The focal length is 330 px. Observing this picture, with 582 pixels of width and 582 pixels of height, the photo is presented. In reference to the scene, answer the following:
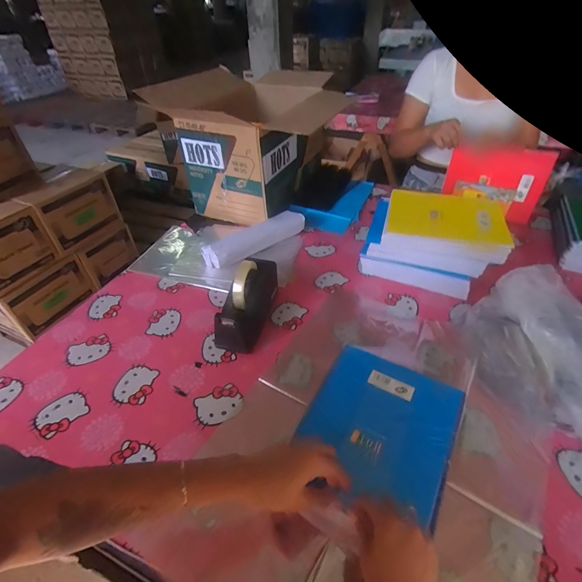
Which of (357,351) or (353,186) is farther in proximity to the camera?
(353,186)

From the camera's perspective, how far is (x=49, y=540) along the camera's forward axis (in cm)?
31.0

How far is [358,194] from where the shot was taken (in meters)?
1.20

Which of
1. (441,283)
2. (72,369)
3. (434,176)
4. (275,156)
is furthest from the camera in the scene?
(434,176)

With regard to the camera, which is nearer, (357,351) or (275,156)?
(357,351)

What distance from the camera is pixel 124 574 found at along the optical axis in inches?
17.39

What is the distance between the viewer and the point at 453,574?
0.41 metres

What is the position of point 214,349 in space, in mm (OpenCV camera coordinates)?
(-158, 120, 692)

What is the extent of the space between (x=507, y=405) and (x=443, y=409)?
6.09 inches

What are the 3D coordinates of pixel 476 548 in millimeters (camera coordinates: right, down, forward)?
(242, 336, 437)

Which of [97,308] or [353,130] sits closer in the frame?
[97,308]

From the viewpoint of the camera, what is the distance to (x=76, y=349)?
701 mm

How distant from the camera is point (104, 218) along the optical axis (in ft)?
6.40

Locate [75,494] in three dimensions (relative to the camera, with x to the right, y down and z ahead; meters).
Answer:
(-0.205, 0.193, 0.318)

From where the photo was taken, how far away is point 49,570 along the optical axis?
1.12m

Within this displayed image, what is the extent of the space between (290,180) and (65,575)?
152.1 cm

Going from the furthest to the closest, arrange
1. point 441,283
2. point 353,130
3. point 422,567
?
point 353,130 → point 441,283 → point 422,567

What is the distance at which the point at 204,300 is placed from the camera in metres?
0.81

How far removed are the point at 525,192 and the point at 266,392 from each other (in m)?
0.94

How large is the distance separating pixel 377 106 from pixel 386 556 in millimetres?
2654

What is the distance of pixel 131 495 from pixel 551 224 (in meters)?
1.24

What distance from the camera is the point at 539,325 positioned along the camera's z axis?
50.8 cm

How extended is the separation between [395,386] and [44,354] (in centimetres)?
69.3
